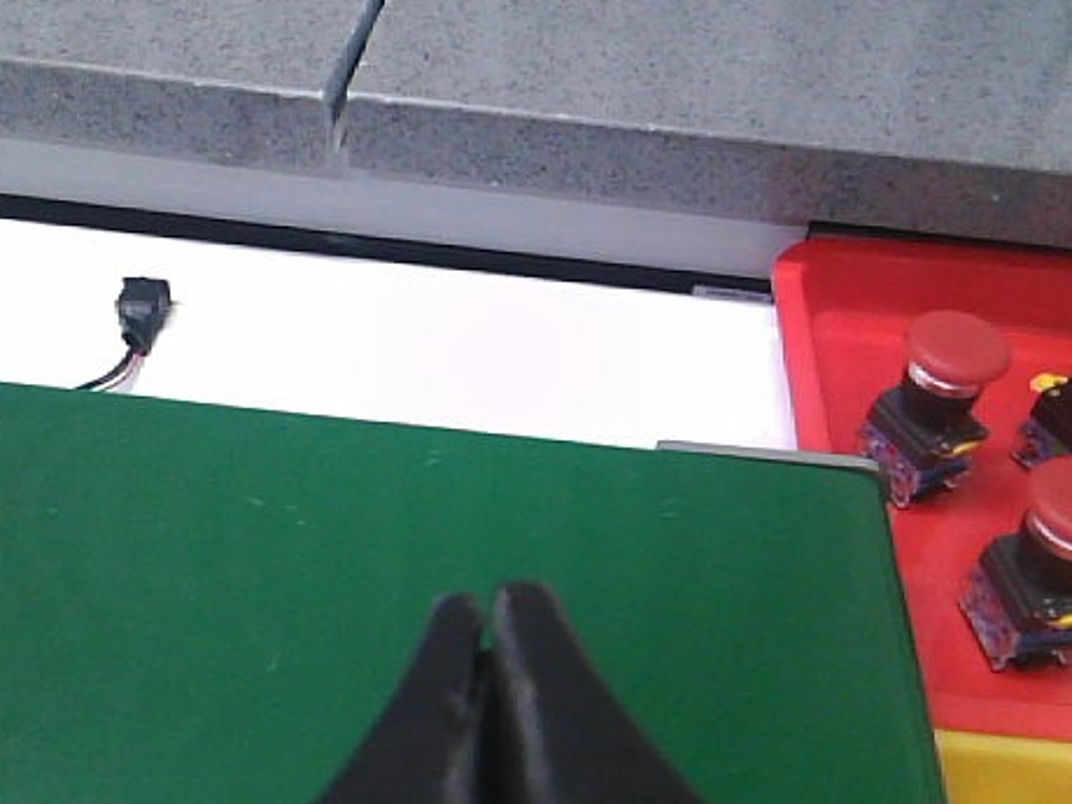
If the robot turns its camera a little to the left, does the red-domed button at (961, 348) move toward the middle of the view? No
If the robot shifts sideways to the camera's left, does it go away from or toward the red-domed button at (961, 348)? Away from
